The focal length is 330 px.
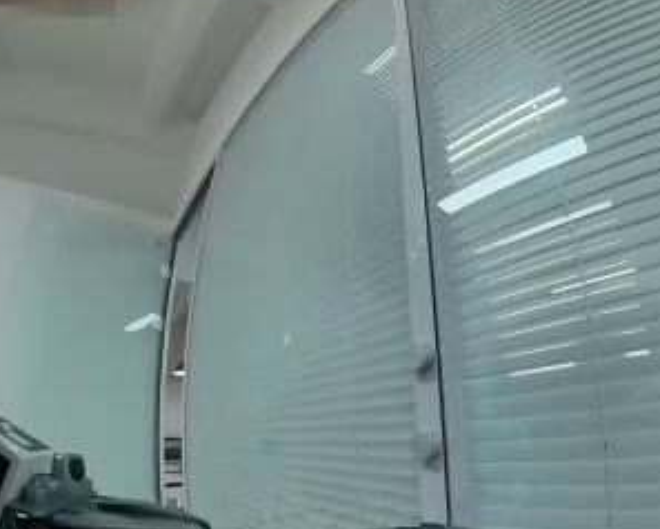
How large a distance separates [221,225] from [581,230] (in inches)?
48.03

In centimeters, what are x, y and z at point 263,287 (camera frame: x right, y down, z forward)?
(-15.5, 5.1, 80.6)

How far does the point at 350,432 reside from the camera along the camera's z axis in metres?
0.429

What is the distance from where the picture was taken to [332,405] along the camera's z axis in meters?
0.478

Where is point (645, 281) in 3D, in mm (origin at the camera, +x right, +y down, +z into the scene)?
(252, -3, 201)

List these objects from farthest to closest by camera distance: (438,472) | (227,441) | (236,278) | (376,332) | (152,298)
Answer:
(152,298) → (236,278) → (227,441) → (376,332) → (438,472)

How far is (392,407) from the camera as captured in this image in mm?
381

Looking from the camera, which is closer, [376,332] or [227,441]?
[376,332]

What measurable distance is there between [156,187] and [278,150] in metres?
2.069

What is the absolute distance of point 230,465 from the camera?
756 millimetres

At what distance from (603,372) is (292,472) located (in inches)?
20.48

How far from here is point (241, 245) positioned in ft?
3.367

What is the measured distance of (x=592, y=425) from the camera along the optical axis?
0.194 metres

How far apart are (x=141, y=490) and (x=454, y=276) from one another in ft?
7.414

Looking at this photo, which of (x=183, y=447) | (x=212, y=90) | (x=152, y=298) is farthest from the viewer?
(x=212, y=90)

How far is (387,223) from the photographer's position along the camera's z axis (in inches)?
19.54

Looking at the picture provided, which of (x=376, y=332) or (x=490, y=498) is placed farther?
(x=376, y=332)

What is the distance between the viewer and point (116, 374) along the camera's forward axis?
1.927 m

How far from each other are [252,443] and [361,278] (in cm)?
45.2

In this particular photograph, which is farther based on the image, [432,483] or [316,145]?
[316,145]

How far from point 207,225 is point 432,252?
4.217ft

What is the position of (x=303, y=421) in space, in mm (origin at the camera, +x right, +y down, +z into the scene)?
(-54, 257, 531)

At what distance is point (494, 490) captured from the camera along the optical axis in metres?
0.240
